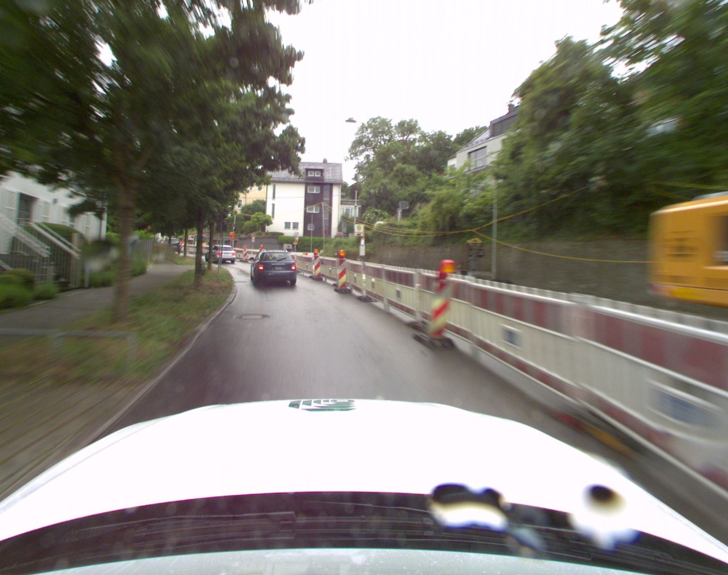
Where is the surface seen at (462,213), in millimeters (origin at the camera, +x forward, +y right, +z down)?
(21511, 5027, -3856)

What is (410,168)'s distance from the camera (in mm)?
61280

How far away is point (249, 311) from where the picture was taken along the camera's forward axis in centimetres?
931

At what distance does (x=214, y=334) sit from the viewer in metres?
6.75

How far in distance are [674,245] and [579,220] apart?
11.7m

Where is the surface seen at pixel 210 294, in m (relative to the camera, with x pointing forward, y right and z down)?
(10.47, -4.16, 0.19)

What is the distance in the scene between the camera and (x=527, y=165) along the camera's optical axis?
50.8 feet

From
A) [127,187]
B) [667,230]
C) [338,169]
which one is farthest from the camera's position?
[338,169]

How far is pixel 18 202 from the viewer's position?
42.0ft

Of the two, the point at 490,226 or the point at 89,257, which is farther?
the point at 490,226

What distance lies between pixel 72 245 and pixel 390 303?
32.3ft

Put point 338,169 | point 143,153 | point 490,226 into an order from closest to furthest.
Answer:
point 143,153
point 490,226
point 338,169

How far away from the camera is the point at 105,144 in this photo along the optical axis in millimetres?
5425

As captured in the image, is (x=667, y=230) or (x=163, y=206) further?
(x=163, y=206)

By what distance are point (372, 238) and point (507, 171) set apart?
16.5 meters

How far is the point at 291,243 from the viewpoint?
5262 cm

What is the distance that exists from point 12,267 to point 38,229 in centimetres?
210

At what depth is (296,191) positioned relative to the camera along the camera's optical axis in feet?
181

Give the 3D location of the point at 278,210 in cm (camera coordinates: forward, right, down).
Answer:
(5502, -1219, -1081)

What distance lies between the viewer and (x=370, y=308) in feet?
33.0

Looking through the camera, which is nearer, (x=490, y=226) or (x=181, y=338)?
(x=181, y=338)

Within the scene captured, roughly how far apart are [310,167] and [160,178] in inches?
1989

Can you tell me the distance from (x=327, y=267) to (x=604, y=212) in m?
10.4
